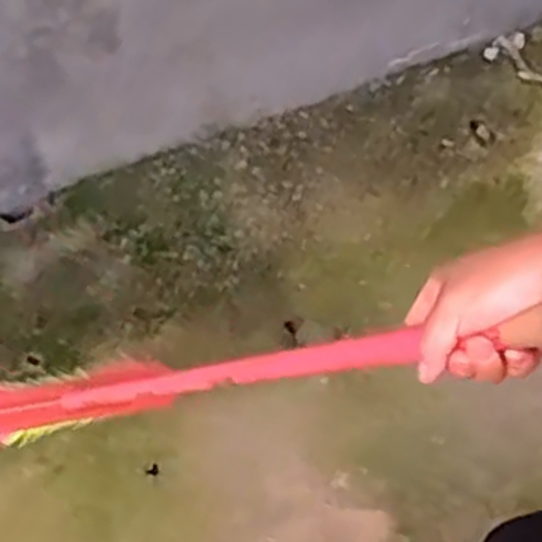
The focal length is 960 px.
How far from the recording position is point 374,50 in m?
1.619

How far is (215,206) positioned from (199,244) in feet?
0.241

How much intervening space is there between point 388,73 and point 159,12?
0.479m

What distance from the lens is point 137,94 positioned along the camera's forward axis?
1.477 meters

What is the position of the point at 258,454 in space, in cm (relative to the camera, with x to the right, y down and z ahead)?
(-1.9, 28.0, 144.5)

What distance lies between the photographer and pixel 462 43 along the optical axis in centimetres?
166.8

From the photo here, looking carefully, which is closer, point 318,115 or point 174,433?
point 174,433

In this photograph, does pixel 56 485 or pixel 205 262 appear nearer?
pixel 56 485

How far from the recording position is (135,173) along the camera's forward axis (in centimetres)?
159.2

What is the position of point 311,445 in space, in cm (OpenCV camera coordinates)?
(6.1, 26.7, 144.7)

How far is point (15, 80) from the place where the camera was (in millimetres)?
1332

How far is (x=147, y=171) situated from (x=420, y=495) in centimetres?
67.7

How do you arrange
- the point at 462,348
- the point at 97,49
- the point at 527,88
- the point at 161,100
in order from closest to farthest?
the point at 462,348 < the point at 97,49 < the point at 161,100 < the point at 527,88

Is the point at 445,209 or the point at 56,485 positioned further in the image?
the point at 445,209

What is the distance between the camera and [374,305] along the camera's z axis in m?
1.567

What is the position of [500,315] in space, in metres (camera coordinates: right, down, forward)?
(0.119, 0.023, 0.493)

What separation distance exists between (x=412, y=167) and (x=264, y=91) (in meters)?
0.280

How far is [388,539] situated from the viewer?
1356 mm

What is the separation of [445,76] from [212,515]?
84.5 centimetres

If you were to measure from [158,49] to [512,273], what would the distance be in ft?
3.330

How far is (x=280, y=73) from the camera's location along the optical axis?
156.7 centimetres

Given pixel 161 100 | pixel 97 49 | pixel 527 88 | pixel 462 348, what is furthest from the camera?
pixel 527 88

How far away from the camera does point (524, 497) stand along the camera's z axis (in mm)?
1415
